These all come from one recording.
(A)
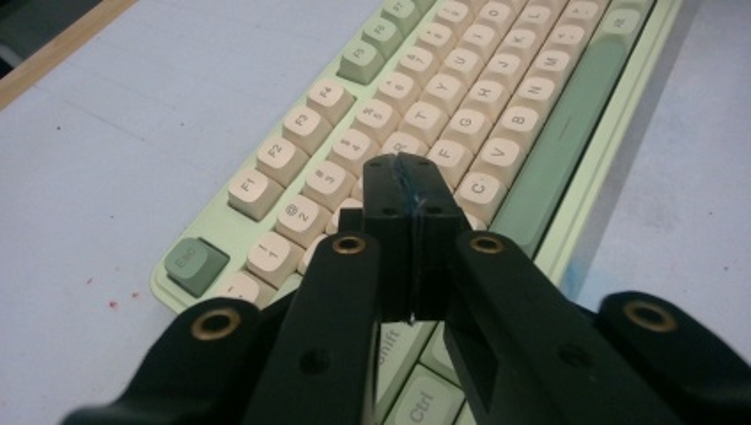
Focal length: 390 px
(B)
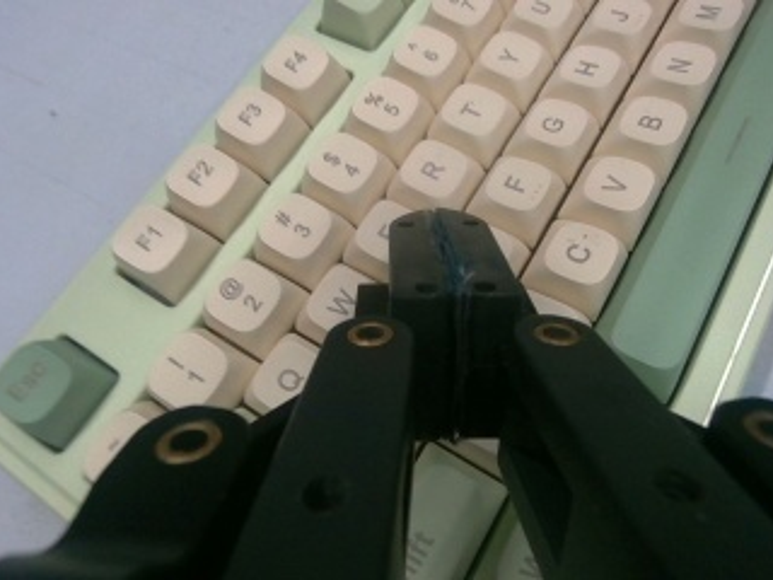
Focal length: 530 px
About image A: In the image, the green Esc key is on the left.
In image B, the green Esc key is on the left.
